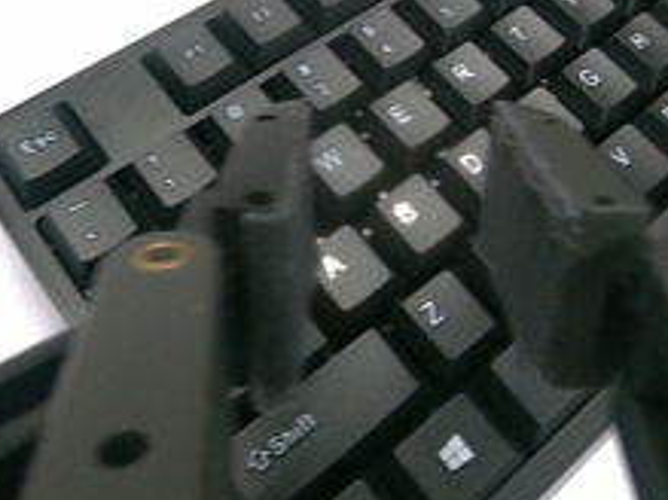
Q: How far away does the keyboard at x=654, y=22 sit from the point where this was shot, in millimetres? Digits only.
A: 155
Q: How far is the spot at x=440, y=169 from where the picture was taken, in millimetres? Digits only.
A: 139
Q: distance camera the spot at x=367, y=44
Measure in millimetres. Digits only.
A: 148
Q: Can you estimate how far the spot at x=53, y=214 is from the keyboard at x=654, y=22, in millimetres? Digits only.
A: 143
